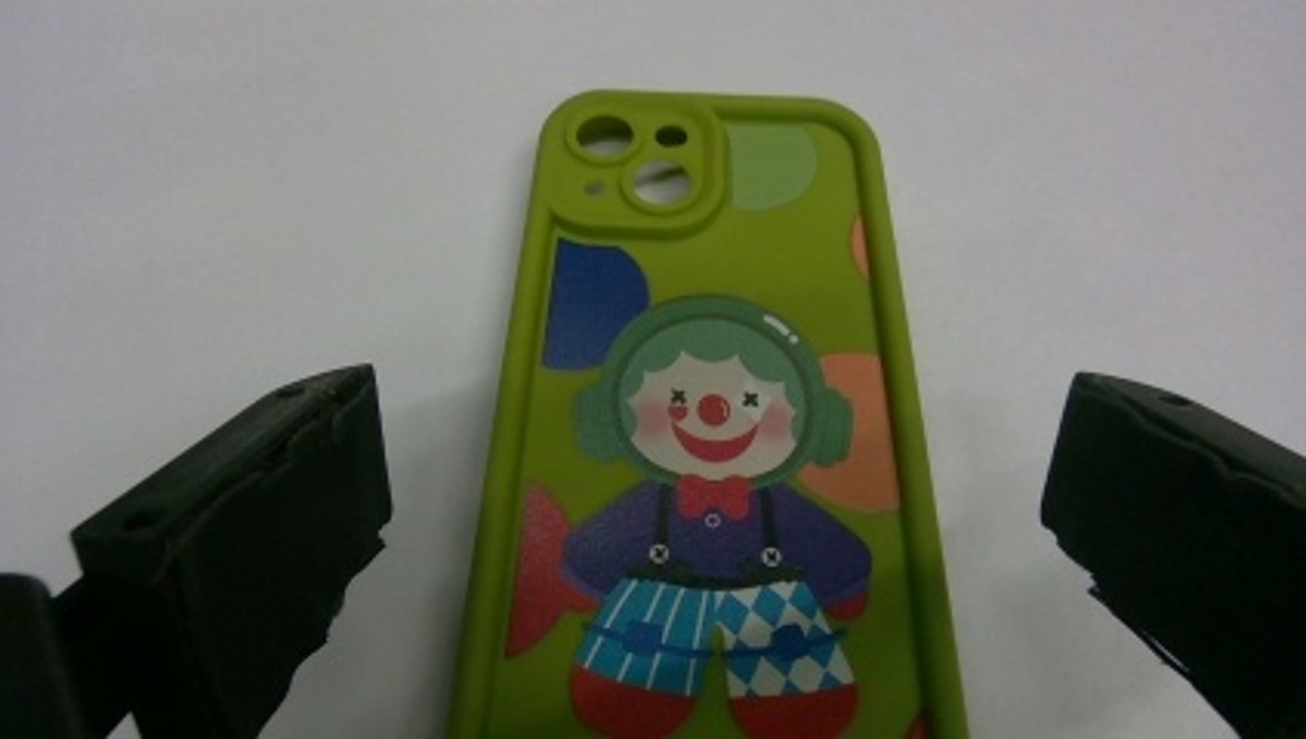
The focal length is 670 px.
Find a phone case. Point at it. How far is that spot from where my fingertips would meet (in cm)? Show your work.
Where the fingertips would meet: at (710, 414), depth: about 11.4 cm
Phone case: at (709, 592), depth: about 10.6 cm
Forward = object depth - fingertip depth = 10.6 - 11.4 = -0.8 cm
Right of the fingertips: about -0.1 cm
Down from the fingertips: about 2.8 cm
Straight-line distance = sqrt(forward^2 + right^2 + down^2) = sqrt((-0.8)^2 + (-0.1)^2 + 2.8^2) = 2.9 cm
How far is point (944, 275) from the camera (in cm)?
14.6
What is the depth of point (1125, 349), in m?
0.138
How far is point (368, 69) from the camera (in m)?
0.174
